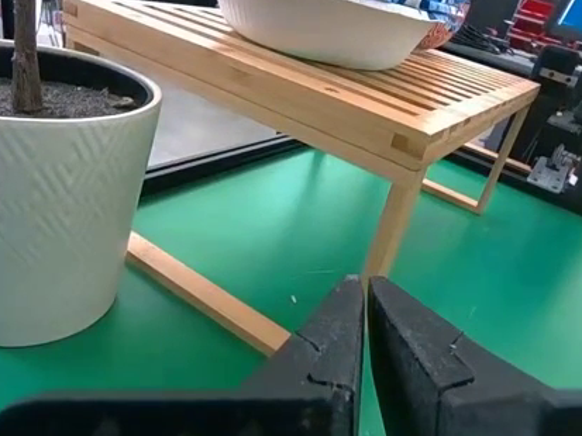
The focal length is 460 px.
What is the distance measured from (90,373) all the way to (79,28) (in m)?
0.209

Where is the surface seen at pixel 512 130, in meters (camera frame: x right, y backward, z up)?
(0.267, -0.530, 0.106)

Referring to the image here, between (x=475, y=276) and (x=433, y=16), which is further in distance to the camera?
(x=475, y=276)

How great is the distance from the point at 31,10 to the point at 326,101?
0.149 meters

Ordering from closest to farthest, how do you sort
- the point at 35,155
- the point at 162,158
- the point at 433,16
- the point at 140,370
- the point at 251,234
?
the point at 35,155, the point at 433,16, the point at 140,370, the point at 251,234, the point at 162,158

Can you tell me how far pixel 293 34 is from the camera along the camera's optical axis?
0.823ft

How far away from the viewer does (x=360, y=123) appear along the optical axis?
208mm

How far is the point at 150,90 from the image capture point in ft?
0.869

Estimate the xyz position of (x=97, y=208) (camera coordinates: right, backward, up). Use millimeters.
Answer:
(-96, -235, 5)

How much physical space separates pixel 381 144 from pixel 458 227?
36.1cm

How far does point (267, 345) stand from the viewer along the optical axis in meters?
0.294

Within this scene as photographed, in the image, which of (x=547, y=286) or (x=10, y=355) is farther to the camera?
(x=547, y=286)

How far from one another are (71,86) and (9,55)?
0.117 feet

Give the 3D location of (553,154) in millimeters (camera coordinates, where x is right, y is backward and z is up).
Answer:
(438, -728, 107)

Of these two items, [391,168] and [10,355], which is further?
[10,355]

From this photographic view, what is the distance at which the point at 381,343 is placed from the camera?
87 millimetres

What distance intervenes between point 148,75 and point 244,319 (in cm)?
16.5

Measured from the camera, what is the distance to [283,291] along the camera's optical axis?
0.360 m

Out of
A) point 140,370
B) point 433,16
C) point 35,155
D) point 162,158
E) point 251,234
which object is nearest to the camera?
point 35,155

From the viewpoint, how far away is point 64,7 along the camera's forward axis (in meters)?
0.294

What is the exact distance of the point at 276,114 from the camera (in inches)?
9.07

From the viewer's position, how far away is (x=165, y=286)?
1.105 feet

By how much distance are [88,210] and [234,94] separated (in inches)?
3.67
